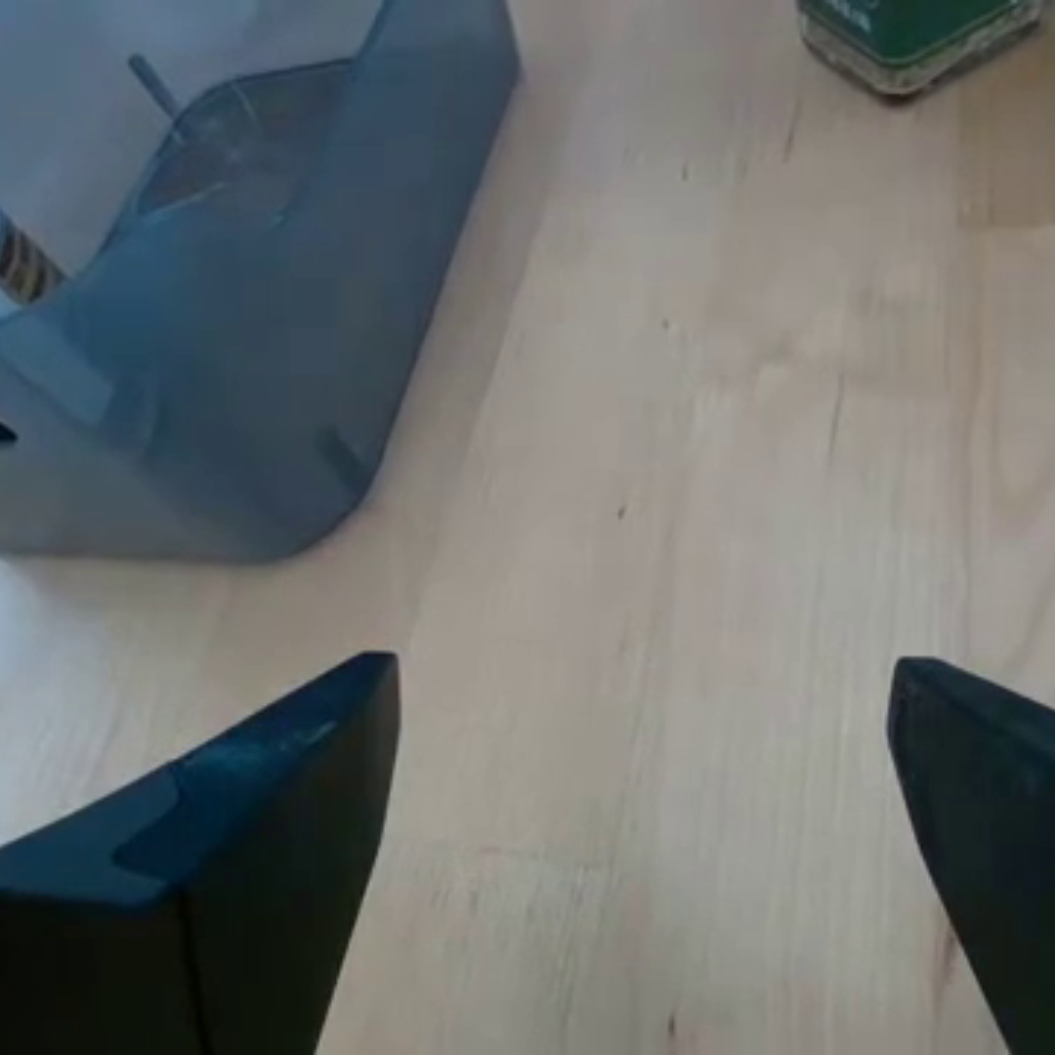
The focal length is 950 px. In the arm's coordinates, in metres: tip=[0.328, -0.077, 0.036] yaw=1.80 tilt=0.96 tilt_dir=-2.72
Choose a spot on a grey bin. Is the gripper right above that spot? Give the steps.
Grey bin: at (194, 382)
Going straight down, the gripper lands at: (684, 827)
Gap right in the image ≈ -0.068 m
Gap up in the image ≈ 0.065 m
Image right, in the arm's axes = (cos(yaw), sin(yaw)) = (cos(1.80), sin(1.80)) = (-0.227, 0.974)
Image up, in the arm's axes = (-sin(yaw), cos(yaw)) = (-0.974, -0.227)
Move = gap right × image right + gap up × image up = -0.068 × (-0.227, 0.974) + 0.065 × (-0.974, -0.227) = (-0.048, -0.081) m
New position = tip + move = (0.328, -0.077) + (-0.048, -0.081) = (0.280, -0.158) m
Distance to move = √((-0.048)² + (-0.081)²) = 0.094 m
Lined up (within 0.02 m)? 0.094 ≥ 0.02, so no
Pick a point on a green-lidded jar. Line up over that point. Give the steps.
Green-lidded jar: at (892, 57)
Going straight down, the gripper lands at: (684, 827)
Gap right in the image ≈ 0.064 m
Gap up in the image ≈ 0.161 m
Image right, in the arm's axes = (cos(yaw), sin(yaw)) = (cos(1.80), sin(1.80)) = (-0.227, 0.974)
Image up, in the arm's axes = (-sin(yaw), cos(yaw)) = (-0.974, -0.227)
Move = gap right × image right + gap up × image up = 0.064 × (-0.227, 0.974) + 0.161 × (-0.974, -0.227) = (-0.171, 0.026) m
New position = tip + move = (0.328, -0.077) + (-0.171, 0.026) = (0.157, -0.051) m
Distance to move = √((-0.171)² + 0.026²) = 0.173 m
Lined up to begin with (within 0.02 m)? 0.173 ≥ 0.02, so no
